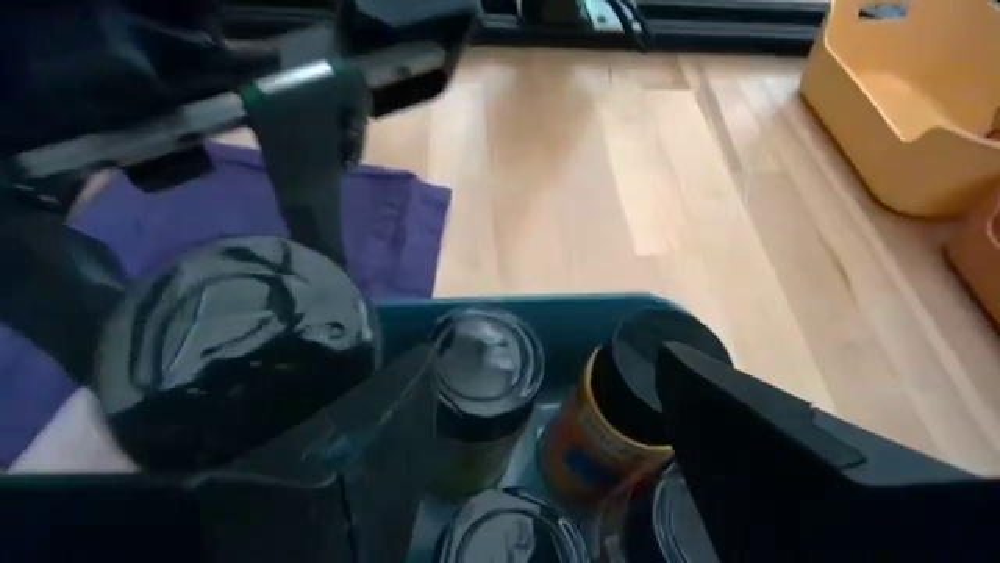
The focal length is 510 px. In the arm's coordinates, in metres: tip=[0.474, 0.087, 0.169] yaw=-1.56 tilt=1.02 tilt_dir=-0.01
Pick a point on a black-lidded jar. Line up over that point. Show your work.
Black-lidded jar: at (508, 526)
Spot straight below the gripper: (508, 538)
Error right in the image ≈ -0.005 m
Error up in the image ≈ -0.019 m (as if seen from straight overhead; perspective puts the point's pixel above the landing spot)
Image right, in the arm's axes = (cos(yaw), sin(yaw)) = (cos(-1.56), sin(-1.56)) = (0.011, -1.000)
Image up, in the arm's axes = (-sin(yaw), cos(yaw)) = (1.000, 0.011)
Move = error right × image right + error up × image up = -0.005 × (0.011, -1.000) + (-0.019) × (1.000, 0.011) = (-0.019, 0.005) m
Goal = tip + move = (0.474, 0.087) + (-0.019, 0.005) = (0.455, 0.092) m
Distance to move = √((-0.019)² + 0.005²) = 0.01965 m
Lined up already (within 0.02 m)? 0.01965 < 0.02, so yes
